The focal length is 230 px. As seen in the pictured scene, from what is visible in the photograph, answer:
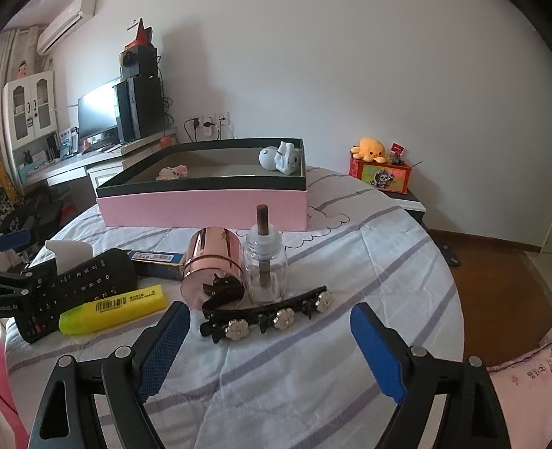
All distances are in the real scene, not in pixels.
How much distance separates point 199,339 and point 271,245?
0.257 ft

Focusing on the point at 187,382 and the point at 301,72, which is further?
the point at 301,72

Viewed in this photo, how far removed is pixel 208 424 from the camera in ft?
0.261

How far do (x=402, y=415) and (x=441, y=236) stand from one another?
1.874 metres

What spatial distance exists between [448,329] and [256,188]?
0.213 metres

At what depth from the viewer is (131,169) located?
315 mm

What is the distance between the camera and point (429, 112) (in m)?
1.054

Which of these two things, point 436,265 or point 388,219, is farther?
point 388,219

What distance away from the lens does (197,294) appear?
0.145m

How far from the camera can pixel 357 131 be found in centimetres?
120.3

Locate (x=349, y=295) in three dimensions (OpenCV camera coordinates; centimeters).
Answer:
(5.6, 5.2, 16.0)

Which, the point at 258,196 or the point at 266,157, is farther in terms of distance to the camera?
the point at 266,157

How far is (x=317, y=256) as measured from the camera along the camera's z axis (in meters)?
0.201

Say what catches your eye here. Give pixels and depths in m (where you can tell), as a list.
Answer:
- blue carton (154,259): 0.180 m
- remote (76,287): 0.133 m
- pink box (206,205): 0.237 m
- tin (213,265): 0.140 m
- glass bottle (265,268)
- black flowered hair clip (269,317): 0.136 m

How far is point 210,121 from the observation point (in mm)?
1261

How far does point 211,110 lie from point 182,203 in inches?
48.41

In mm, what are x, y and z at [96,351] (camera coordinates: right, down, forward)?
(-129, 88, 107)

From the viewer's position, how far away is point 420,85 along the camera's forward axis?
983mm
